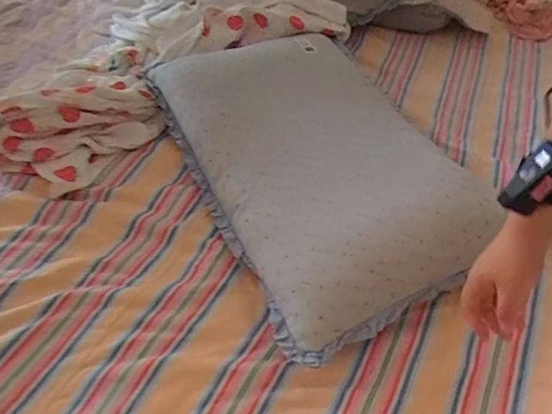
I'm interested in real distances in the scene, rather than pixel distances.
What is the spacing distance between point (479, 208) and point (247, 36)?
69.3 cm

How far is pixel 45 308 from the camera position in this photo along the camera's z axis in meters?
0.678

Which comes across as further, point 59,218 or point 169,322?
point 59,218

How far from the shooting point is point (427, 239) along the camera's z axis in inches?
26.37

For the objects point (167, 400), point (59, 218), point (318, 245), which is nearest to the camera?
point (167, 400)

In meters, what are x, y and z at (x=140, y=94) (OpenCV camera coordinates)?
(-0.268, -0.223, 0.902)

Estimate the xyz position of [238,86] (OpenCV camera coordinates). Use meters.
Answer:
(-0.075, -0.243, 0.923)

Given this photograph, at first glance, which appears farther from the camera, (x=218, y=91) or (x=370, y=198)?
(x=218, y=91)

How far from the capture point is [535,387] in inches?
23.24

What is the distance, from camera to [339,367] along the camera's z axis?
2.070 feet

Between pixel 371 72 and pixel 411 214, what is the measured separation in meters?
0.589

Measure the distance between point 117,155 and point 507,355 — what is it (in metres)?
0.740

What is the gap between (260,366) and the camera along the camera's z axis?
627 mm

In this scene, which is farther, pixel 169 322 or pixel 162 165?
pixel 162 165

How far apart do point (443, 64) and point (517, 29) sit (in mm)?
281

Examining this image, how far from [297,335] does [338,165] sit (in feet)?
1.020

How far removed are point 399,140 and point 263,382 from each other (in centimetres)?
50.7

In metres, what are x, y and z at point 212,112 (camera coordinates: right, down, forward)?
(-0.120, -0.177, 0.863)

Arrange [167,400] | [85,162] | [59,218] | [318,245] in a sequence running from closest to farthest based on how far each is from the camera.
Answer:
1. [167,400]
2. [318,245]
3. [59,218]
4. [85,162]

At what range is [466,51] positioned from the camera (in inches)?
48.47

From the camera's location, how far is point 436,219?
68.7cm

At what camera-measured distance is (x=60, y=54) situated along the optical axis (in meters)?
1.088

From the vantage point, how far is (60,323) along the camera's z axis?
2.184ft
